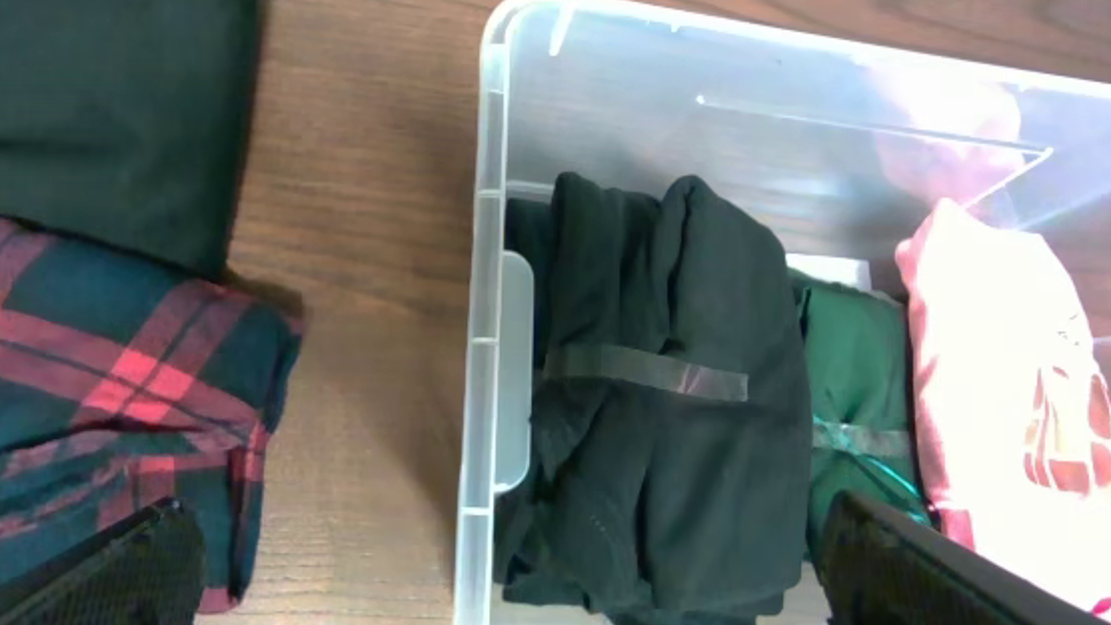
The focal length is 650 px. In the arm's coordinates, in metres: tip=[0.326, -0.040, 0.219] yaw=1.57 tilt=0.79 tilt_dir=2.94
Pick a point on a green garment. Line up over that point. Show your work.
Green garment: at (850, 320)
Where the gripper would land: (400, 511)
Error right in the picture ~ 0.203 m
Error up in the picture ~ 0.087 m
Picture right, in the arm's axes = (cos(yaw), sin(yaw)) = (cos(1.57), sin(1.57)) = (0.001, 1.000)
Picture up, in the arm's axes = (-sin(yaw), cos(yaw)) = (-1.000, 0.001)
Move = error right * picture right + error up * picture up = 0.203 * (0.001, 1.000) + 0.087 * (-1.000, 0.001) = (-0.087, 0.203) m
Goal = tip + move = (0.326, -0.040) + (-0.087, 0.203) = (0.239, 0.163) m
Length of the move = sqrt((-0.087)**2 + 0.203**2) = 0.221 m
Already lined up (within 0.02 m)? 0.221 >= 0.02, so no
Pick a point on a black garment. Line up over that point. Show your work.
Black garment: at (650, 518)
Where the gripper would land: (400, 511)
Error right in the picture ~ 0.084 m
Error up in the picture ~ -0.001 m
Picture right, in the arm's axes = (cos(yaw), sin(yaw)) = (cos(1.57), sin(1.57)) = (0.001, 1.000)
Picture up, in the arm's axes = (-sin(yaw), cos(yaw)) = (-1.000, 0.001)
Move = error right * picture right + error up * picture up = 0.084 * (0.001, 1.000) + (-0.001) * (-1.000, 0.001) = (0.001, 0.084) m
Goal = tip + move = (0.326, -0.040) + (0.001, 0.084) = (0.327, 0.044) m
Length of the move = sqrt(0.001**2 + 0.084**2) = 0.084 m
Already lined up (within 0.02 m)? 0.084 >= 0.02, so no
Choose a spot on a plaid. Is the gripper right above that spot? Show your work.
Plaid: at (68, 374)
Where the gripper would land: (400, 511)
Error right in the picture ~ -0.135 m
Error up in the picture ~ 0.050 m
Picture right, in the arm's axes = (cos(yaw), sin(yaw)) = (cos(1.57), sin(1.57)) = (0.001, 1.000)
Picture up, in the arm's axes = (-sin(yaw), cos(yaw)) = (-1.000, 0.001)
Move = error right * picture right + error up * picture up = -0.135 * (0.001, 1.000) + 0.050 * (-1.000, 0.001) = (-0.050, -0.135) m
Goal = tip + move = (0.326, -0.040) + (-0.050, -0.135) = (0.276, -0.175) m
Length of the move = sqrt((-0.050)**2 + (-0.135)**2) = 0.144 m
Lined up (within 0.02 m)? 0.144 >= 0.02, so no
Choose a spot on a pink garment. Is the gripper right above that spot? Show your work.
Pink garment: at (1024, 426)
Where the gripper would land: (400, 511)
Error right in the picture ~ 0.282 m
Error up in the picture ~ 0.039 m
Picture right, in the arm's axes = (cos(yaw), sin(yaw)) = (cos(1.57), sin(1.57)) = (0.001, 1.000)
Picture up, in the arm's axes = (-sin(yaw), cos(yaw)) = (-1.000, 0.001)
Move = error right * picture right + error up * picture up = 0.282 * (0.001, 1.000) + 0.039 * (-1.000, 0.001) = (-0.039, 0.282) m
Goal = tip + move = (0.326, -0.040) + (-0.039, 0.282) = (0.287, 0.242) m
Length of the move = sqrt((-0.039)**2 + 0.282**2) = 0.285 m
Lined up (within 0.02 m)? 0.285 >= 0.02, so no
